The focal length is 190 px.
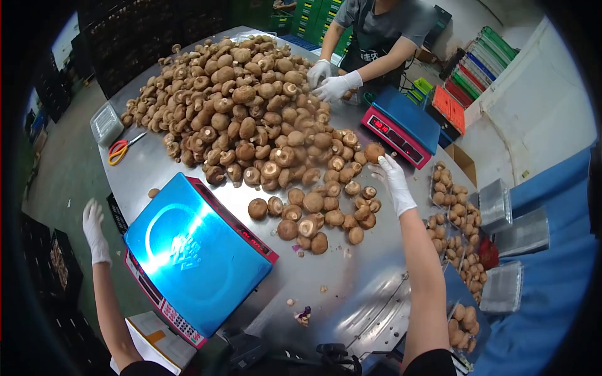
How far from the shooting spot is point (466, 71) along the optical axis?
132.9 centimetres

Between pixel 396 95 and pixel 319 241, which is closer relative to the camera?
pixel 319 241

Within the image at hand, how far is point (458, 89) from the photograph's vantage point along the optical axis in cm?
159.8

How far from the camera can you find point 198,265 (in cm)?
30.1

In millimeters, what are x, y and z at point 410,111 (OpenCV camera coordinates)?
(381, -296, 617)

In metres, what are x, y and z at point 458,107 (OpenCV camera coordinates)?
(1.410, -0.781, 1.305)

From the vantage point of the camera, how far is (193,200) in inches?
13.62

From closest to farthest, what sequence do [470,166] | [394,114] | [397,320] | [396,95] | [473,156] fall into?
[397,320] → [394,114] → [396,95] → [473,156] → [470,166]

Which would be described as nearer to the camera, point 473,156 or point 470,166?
point 473,156

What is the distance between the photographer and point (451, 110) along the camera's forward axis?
4.082 feet

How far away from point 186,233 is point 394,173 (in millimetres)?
465

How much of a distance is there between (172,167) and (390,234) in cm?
71.4

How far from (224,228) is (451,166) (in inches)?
36.55

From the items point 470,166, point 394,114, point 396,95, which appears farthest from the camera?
point 470,166

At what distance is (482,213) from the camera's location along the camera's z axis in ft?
2.13

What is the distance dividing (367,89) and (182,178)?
2.639ft

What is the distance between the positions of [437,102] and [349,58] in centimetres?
88.7

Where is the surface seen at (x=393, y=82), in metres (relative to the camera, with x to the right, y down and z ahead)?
(0.425, -0.540, 0.800)

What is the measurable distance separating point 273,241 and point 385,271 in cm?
34.3

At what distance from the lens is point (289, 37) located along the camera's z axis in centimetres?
198.6

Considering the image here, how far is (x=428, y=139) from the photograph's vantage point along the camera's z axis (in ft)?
1.94

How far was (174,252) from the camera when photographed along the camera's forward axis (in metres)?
0.30
